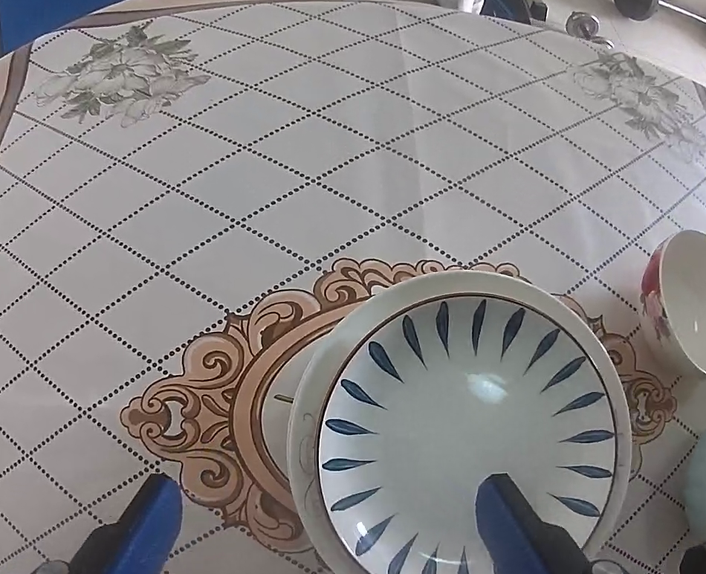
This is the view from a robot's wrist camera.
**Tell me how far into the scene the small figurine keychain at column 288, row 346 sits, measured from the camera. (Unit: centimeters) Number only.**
Can't see any small figurine keychain.

**Locate the larger white plate and estimate the distance from the camera (centimeters).**
column 305, row 438, 22.6 centimetres

**Guess how far the spot at column 629, row 395 is from the lens. (Unit: centimeters) Number only.**
28.7

**Estimate depth: the patterned tabletop at column 324, row 148. (Unit: centimeters) Number only.**
33.4

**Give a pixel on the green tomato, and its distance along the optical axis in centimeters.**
Not in frame.

